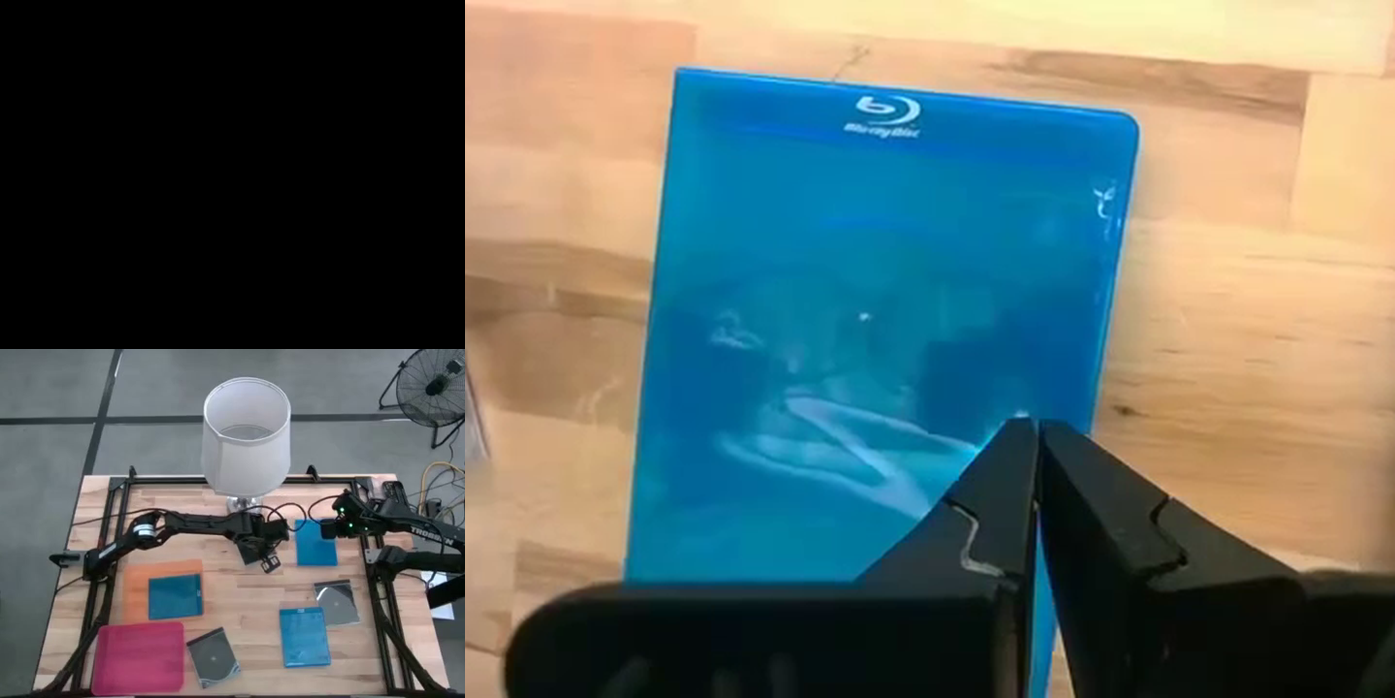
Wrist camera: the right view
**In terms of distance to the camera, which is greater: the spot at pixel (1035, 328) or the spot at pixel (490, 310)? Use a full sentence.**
From the camera's viewpoint, the farther of the spot at pixel (1035, 328) and the spot at pixel (490, 310) is the spot at pixel (490, 310).

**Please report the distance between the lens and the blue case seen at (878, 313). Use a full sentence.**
From where the picture was taken, the blue case seen at (878, 313) is about 18.2 cm away.

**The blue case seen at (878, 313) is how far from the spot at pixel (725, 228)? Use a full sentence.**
The vector from the spot at pixel (725, 228) to the blue case seen at (878, 313) has a length of 5.4 cm.

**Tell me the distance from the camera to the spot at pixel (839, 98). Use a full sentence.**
The distance between the camera and the spot at pixel (839, 98) comes out to 17.9 cm.

